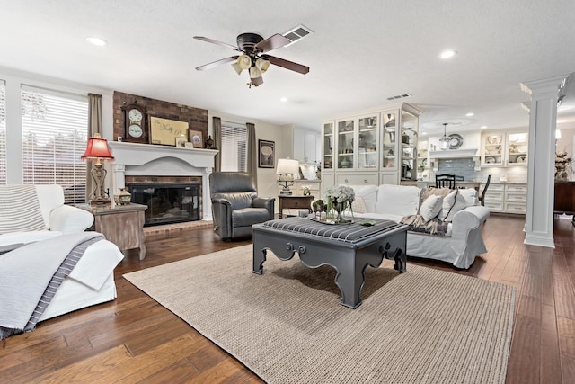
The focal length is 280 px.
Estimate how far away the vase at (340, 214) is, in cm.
258.0
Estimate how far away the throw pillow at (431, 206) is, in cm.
323.8
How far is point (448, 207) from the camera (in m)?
3.348
